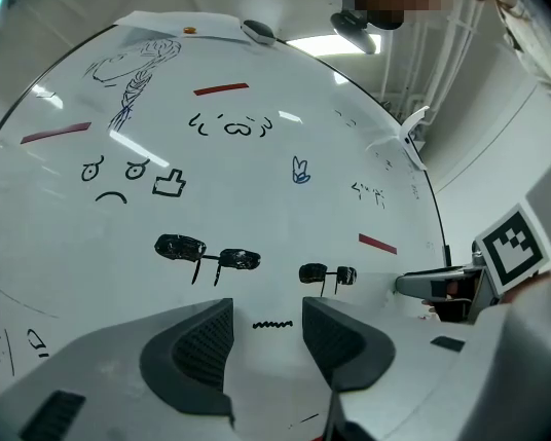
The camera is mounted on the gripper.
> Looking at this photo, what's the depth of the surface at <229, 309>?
8.4 cm
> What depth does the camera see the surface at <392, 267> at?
20.5 cm
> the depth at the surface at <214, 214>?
11.8 cm
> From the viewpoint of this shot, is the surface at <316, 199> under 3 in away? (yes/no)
no
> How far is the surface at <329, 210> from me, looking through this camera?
17.3 cm
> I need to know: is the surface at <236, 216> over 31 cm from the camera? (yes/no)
no
